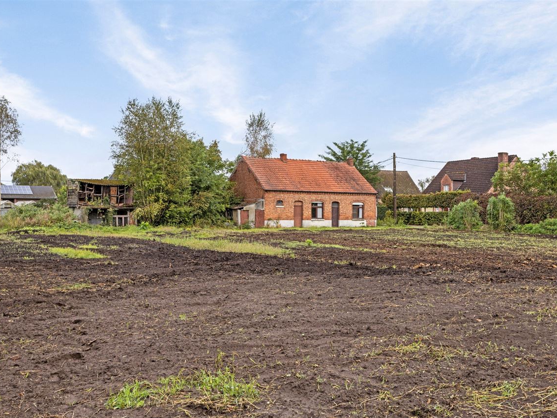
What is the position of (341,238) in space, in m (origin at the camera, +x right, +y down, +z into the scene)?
(3.04, 1.40, 21.54)

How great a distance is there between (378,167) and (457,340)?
5088 cm

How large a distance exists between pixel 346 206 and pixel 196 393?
3607 cm

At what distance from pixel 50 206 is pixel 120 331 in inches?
1260

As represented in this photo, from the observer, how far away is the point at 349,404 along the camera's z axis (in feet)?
9.66

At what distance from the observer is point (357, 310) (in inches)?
220

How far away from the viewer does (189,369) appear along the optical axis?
3552mm

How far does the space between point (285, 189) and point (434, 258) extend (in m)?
24.1

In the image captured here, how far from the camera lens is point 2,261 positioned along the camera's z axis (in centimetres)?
1078

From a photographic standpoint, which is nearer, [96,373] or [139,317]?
[96,373]

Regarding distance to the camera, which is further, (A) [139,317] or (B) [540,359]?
(A) [139,317]

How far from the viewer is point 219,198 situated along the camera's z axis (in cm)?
3569

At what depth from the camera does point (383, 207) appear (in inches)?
1726

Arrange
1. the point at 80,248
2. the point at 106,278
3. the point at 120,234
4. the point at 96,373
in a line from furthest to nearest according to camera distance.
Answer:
the point at 120,234 > the point at 80,248 > the point at 106,278 > the point at 96,373

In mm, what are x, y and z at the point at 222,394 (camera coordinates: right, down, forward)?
(-380, 1268, 3105)

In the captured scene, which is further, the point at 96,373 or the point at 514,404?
the point at 96,373

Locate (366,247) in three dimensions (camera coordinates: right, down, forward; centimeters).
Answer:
(313, 135, 1594)

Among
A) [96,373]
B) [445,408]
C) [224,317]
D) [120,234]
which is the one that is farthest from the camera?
[120,234]

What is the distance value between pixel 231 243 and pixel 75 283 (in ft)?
29.2

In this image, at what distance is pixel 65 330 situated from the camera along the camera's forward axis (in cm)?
473

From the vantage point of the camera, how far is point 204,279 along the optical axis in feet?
27.1

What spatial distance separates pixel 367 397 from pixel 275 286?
14.3ft

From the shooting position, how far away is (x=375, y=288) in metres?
7.12
